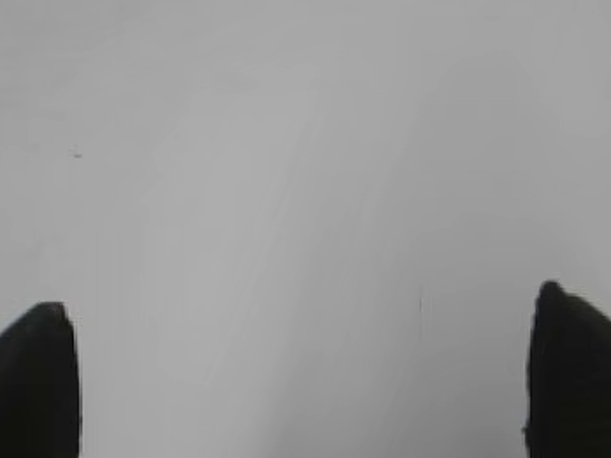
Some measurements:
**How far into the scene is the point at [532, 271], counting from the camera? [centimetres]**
37.8 centimetres.

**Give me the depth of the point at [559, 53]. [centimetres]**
44.1 centimetres.

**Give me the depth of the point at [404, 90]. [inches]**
16.9 inches.

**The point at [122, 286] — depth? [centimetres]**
37.5 centimetres.

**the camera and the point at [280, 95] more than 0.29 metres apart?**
Yes.

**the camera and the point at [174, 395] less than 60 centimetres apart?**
Yes.

